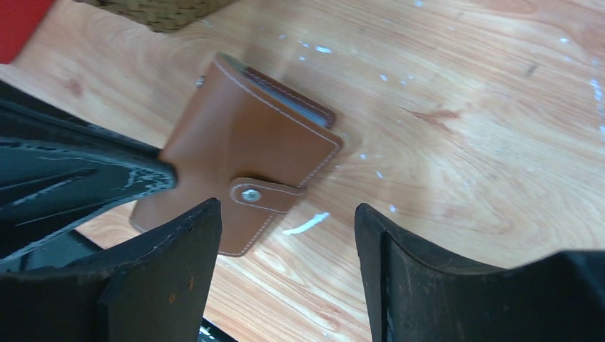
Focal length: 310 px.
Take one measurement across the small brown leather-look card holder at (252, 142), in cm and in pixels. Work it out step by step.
Actual size ~ 7.4 cm
Opposite edges: (171, 134), (294, 203)
Size in pixels = sqrt((294 - 171)**2 + (203 - 134)**2) = 141 px
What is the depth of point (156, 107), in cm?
21.7
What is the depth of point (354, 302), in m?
0.195
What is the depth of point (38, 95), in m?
0.250
